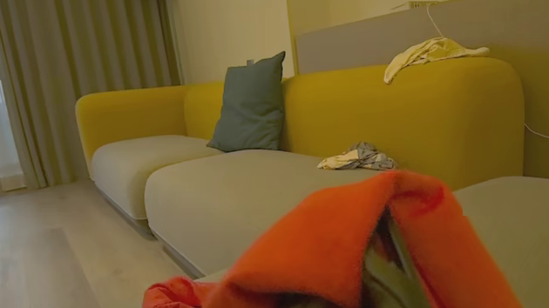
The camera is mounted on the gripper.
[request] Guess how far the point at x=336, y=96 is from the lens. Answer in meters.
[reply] 1.563 meters
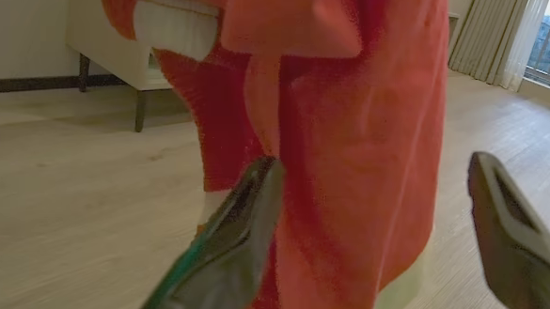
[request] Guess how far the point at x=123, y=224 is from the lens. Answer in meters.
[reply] 1.078 meters
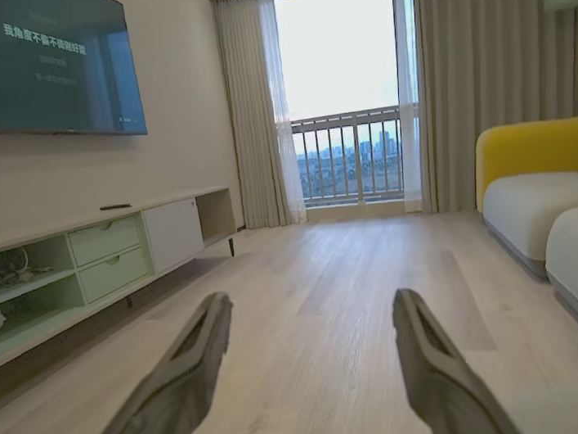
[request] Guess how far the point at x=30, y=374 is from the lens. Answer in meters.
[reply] 1.478 meters
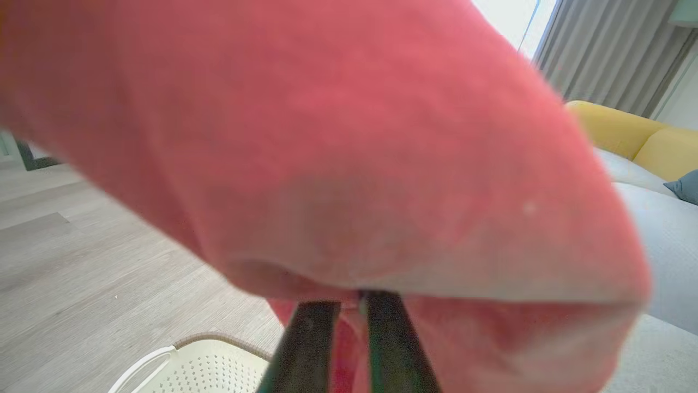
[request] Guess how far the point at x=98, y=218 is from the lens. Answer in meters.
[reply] 0.882 meters
